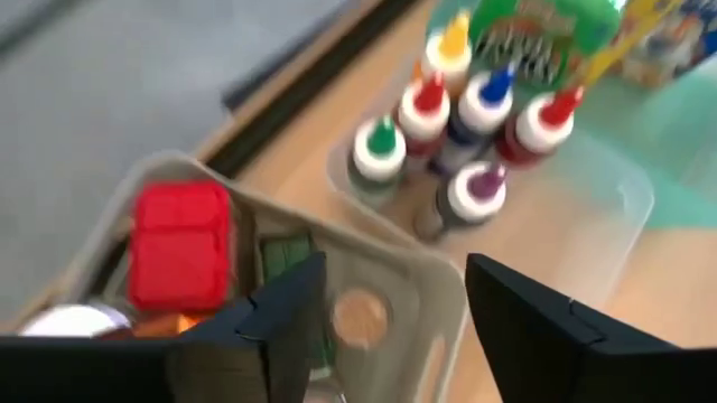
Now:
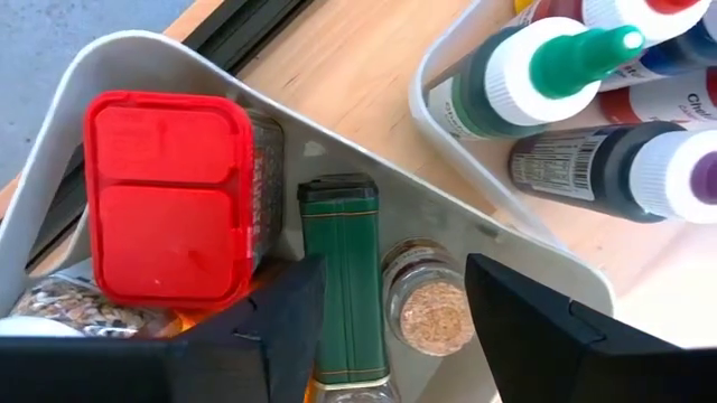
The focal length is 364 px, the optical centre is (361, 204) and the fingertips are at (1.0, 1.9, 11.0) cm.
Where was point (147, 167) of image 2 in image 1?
[169, 220]
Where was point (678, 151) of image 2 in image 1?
[457, 178]
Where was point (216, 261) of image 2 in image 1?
[203, 271]
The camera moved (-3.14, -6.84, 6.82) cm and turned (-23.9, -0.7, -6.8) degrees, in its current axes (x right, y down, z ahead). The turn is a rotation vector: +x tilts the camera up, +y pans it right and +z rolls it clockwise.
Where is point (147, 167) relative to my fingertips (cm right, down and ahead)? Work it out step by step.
Same point in image 1: (169, 220)
Lens distortion: small
Corrected for the turn = (169, 220) rotated by (23.9, 0.7, 6.8) degrees = (167, 37)
Disparity in y = 37 - 167 = -130 px
Pixels from centre = 37 - 204 = -167 px
Depth = (focal length × move down - pixels from centre × move ahead) / disparity = (364 × (-6.84) - (-167) × 6.82) / (-130) = (-2489.76 - (-1138.94)) / (-130) = -1350.82 / (-130) = 10.4 cm
Right of the camera = (x - centre x) × depth / focal length = (147 - 361) × 10.4 / 364 = -6.1 cm
Down from the camera = (y - centre y) × depth / focal length = (167 - 204) × 10.4 / 364 = -1.1 cm
From the fingertips = (right, down, depth) - fingertips = (-6.1, -1.1, 10.4) - (1.0, 1.9, 11.0) = (-7.1, -3.0, -0.6) cm
Between the fingers? no
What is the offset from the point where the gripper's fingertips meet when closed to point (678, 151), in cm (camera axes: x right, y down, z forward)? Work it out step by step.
Same point in image 1: (457, 178)
Lens distortion: small
Corrected for the turn = (457, 178) rotated by (23.9, 0.7, 6.8) degrees = (486, 25)
Disparity in x = 486 - 678 = -192 px
Pixels from centre = 486 - 361 = 125 px
Depth = (focal length × move right - pixels from centre × move ahead) / disparity = (364 × (-3.14) - 125 × 6.82) / (-192) = (-1142.96 - 852.5) / (-192) = -1995.46 / (-192) = 10.4 cm
Right of the camera = (x - centre x) × depth / focal length = (678 - 361) × 10.4 / 364 = 9.1 cm
Down from the camera = (y - centre y) × depth / focal length = (151 - 204) × 10.4 / 364 = -1.5 cm
From the fingertips = (right, down, depth) - fingertips = (9.1, -1.5, 10.4) - (1.0, 1.9, 11.0) = (8.1, -3.4, -0.6) cm
Between the fingers? no
